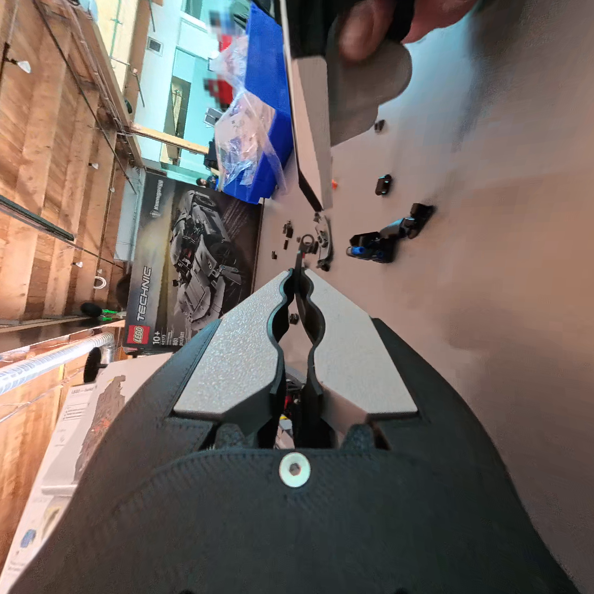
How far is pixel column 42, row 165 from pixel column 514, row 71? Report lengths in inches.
Looks like 216.5 in.
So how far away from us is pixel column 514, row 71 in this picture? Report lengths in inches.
I'd say 4.9 in.
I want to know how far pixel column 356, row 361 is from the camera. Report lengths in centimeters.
7.7 cm, roughly.
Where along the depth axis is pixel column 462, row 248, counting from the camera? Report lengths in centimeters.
Roughly 13.8 cm from the viewpoint.
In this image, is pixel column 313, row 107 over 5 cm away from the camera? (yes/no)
yes
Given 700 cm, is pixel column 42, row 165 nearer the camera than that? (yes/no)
yes
